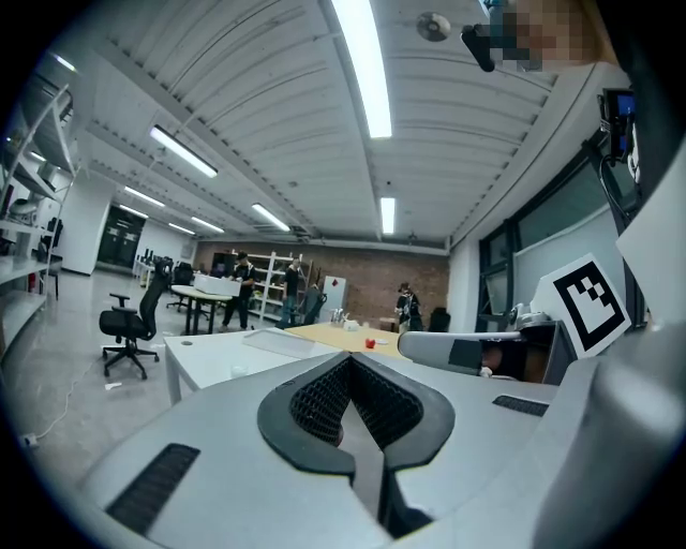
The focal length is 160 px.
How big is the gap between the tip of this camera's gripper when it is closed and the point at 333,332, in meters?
1.468

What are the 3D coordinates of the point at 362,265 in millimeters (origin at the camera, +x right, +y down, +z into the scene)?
(387, -191, 4483)

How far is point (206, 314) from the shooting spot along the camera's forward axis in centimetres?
309.9

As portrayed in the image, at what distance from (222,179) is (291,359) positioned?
368.2 centimetres

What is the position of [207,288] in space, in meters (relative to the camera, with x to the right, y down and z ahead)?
(-2.158, 0.256, 2.010)

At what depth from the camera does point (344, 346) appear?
1.102 meters

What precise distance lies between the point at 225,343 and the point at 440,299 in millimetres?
4340

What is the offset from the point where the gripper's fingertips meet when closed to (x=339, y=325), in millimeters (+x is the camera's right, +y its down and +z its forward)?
(-117, 546, 1660)

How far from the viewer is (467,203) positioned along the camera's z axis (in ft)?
7.471

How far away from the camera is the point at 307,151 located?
187.6cm

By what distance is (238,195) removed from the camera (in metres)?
3.125

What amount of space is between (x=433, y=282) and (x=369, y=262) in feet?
5.906

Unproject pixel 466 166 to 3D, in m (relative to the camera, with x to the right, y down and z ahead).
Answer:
(1.509, -1.355, 1.589)

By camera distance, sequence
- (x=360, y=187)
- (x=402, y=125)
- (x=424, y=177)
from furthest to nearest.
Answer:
(x=360, y=187) > (x=424, y=177) > (x=402, y=125)

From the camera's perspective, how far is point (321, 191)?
9.230 feet

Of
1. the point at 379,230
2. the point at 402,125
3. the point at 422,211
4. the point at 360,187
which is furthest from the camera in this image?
the point at 379,230

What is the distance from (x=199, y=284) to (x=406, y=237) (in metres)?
4.639

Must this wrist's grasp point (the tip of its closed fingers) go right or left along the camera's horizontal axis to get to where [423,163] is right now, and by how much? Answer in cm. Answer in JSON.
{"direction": "right", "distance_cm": 96.3}

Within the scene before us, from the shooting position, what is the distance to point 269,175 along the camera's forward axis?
7.937 feet

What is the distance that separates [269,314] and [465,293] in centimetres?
496.5

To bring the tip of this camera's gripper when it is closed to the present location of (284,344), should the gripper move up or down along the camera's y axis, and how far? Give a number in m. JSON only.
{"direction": "down", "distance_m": 0.367}

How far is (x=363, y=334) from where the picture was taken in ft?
5.301

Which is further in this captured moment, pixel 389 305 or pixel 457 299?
pixel 389 305

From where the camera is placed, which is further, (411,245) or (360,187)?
(411,245)

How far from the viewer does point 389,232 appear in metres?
3.204

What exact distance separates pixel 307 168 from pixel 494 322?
4.230 meters

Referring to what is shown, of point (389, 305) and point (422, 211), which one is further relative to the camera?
point (389, 305)
